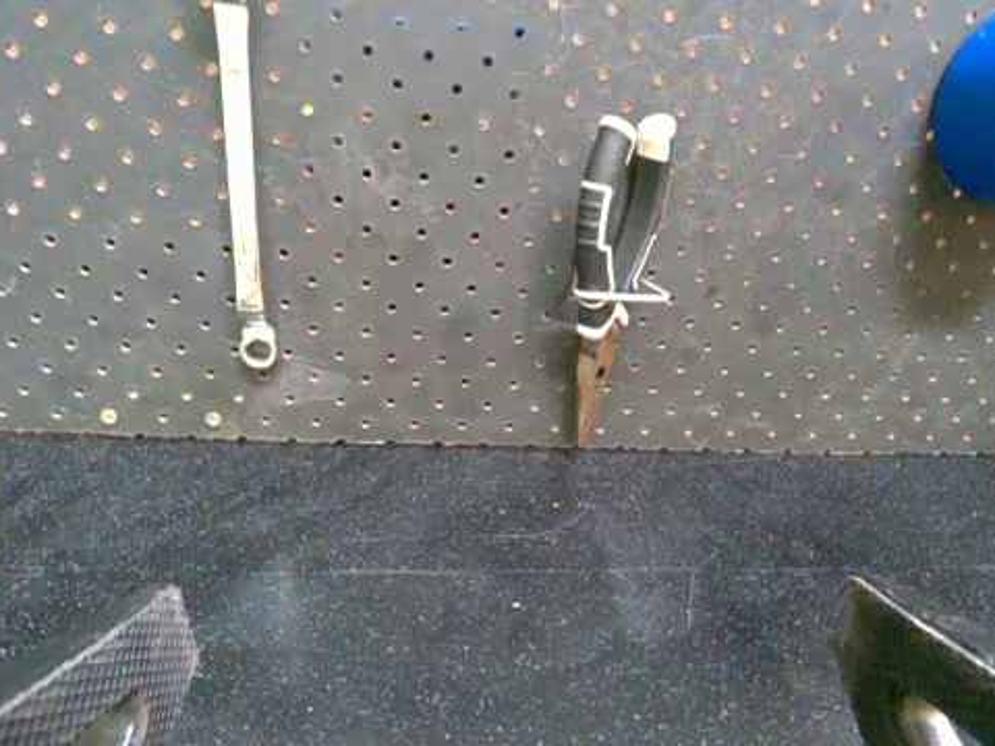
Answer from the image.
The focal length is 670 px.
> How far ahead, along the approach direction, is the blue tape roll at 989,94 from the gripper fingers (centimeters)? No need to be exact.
around 26 centimeters
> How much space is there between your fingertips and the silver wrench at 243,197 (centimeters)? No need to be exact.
around 26 centimeters
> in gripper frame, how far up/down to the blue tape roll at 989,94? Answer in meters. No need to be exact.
0.05 meters up
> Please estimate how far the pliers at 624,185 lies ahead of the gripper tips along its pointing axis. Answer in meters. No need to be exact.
around 0.25 meters
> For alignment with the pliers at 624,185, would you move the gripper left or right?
right
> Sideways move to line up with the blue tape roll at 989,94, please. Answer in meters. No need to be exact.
0.20 meters to the right
